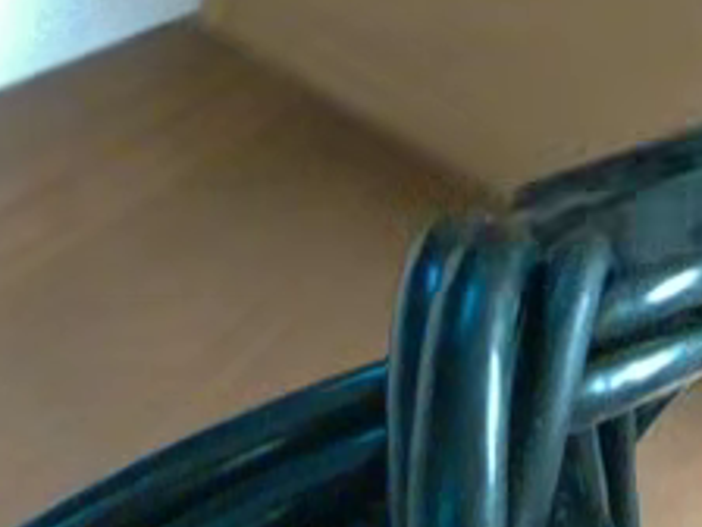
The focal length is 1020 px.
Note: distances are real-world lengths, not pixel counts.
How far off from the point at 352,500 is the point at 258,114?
32.49 inches

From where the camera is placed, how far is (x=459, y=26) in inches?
35.13

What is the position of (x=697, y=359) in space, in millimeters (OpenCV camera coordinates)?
(37, 10, 106)

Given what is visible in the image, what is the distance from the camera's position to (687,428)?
0.767 metres

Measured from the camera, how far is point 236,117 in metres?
0.881

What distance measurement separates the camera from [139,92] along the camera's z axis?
0.861 meters

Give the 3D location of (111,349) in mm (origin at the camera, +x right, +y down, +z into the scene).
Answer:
(-139, 49, 637)

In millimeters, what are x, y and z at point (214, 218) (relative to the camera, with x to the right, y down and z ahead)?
(-97, -35, 765)

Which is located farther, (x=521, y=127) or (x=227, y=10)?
(x=227, y=10)

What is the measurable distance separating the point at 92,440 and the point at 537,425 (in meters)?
0.528

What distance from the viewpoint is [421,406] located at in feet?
0.263

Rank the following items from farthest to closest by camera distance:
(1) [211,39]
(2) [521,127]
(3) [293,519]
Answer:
(1) [211,39] > (2) [521,127] > (3) [293,519]

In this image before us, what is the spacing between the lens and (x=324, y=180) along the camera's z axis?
2.814 ft

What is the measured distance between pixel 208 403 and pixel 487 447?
0.562 metres

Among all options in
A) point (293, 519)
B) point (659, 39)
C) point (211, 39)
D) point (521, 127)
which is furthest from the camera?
point (211, 39)

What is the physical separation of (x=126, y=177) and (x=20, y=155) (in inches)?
2.88

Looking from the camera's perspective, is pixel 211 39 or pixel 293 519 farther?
pixel 211 39

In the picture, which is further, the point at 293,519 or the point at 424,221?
the point at 424,221

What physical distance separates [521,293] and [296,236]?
0.699 metres

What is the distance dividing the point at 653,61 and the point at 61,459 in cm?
54.8

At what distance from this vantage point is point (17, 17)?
2.466ft

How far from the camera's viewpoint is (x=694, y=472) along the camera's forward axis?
0.726 m

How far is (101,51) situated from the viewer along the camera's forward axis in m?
0.885
